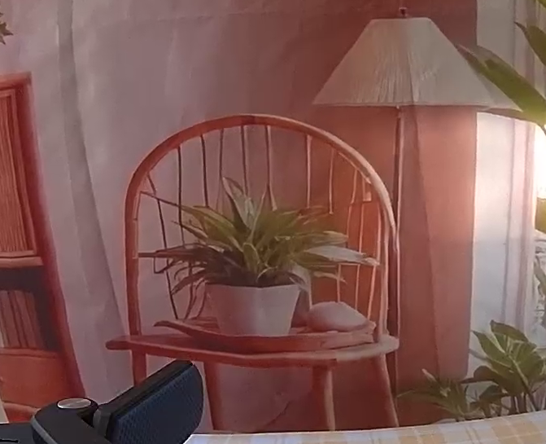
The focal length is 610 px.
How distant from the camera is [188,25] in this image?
0.82 metres

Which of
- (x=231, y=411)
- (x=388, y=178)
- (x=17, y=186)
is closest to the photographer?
(x=388, y=178)

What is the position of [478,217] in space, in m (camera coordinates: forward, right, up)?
(0.840, 0.293, 0.007)

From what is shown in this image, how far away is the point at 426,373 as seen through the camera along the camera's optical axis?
926 mm

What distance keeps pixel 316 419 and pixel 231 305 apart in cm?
23.7

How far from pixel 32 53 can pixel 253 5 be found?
1.147 feet

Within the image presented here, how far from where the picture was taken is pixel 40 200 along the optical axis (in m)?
0.92

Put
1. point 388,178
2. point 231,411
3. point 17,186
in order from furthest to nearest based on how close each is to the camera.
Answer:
point 231,411 → point 17,186 → point 388,178

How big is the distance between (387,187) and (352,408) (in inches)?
14.48

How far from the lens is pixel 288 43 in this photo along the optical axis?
0.81 meters

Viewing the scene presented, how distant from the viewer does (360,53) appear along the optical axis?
795mm

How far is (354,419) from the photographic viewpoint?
37.64 inches

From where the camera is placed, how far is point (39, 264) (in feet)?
3.11

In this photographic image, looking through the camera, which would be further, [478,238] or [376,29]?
[478,238]

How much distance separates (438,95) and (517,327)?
380 mm

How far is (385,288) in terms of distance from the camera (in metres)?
0.89

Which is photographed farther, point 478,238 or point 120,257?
point 120,257

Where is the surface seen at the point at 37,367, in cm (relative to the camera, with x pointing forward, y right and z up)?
(100.2, -42.3, -24.9)

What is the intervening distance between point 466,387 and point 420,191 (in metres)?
0.34

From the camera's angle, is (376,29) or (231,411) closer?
(376,29)

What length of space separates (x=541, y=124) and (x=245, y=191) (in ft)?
1.42

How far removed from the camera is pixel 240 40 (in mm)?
813

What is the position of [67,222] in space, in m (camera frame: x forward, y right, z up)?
(0.923, -0.326, -0.001)
